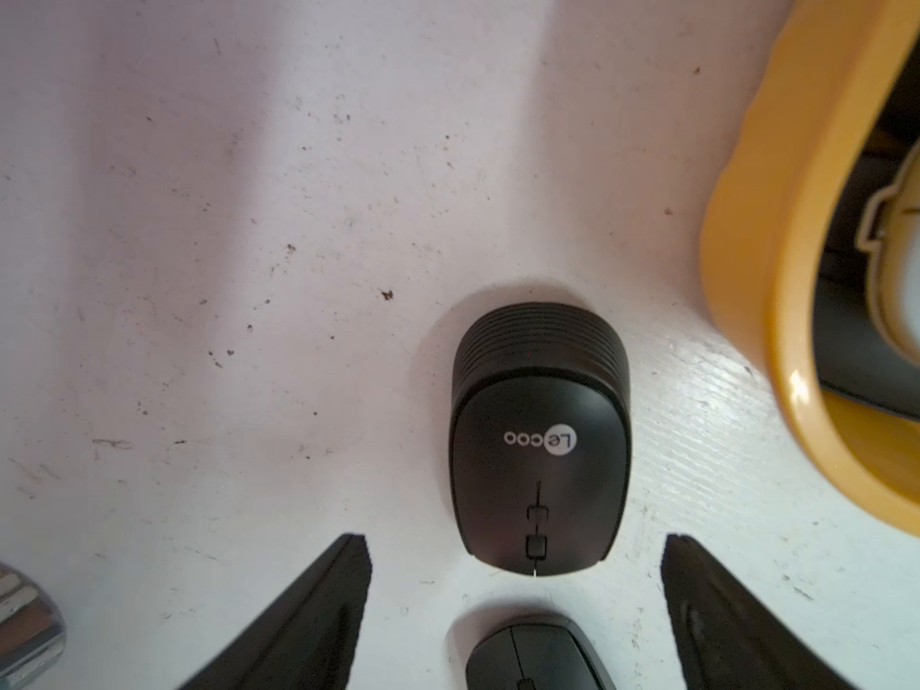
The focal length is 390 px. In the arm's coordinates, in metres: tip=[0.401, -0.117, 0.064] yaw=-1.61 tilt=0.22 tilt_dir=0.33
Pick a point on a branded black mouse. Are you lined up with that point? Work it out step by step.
Branded black mouse: pixel (541, 443)
Where the gripper would land: (518, 491)
Gap right in the picture ≈ 0.007 m
Gap up in the picture ≈ 0.017 m
Picture right, in the arm's axes = (cos(yaw), sin(yaw)) = (cos(-1.61), sin(-1.61)) = (-0.039, -0.999)
Picture up, in the arm's axes = (-sin(yaw), cos(yaw)) = (0.999, -0.039)
Move = gap right × picture right + gap up × picture up = 0.007 × (-0.039, -0.999) + 0.017 × (0.999, -0.039) = (0.017, -0.008) m
Target = tip + move = (0.401, -0.117) + (0.017, -0.008) = (0.418, -0.125) m
Distance to move = √(0.017² + (-0.008)²) = 0.019 m
Lined up (within 0.02 m)? 0.019 < 0.02, so yes
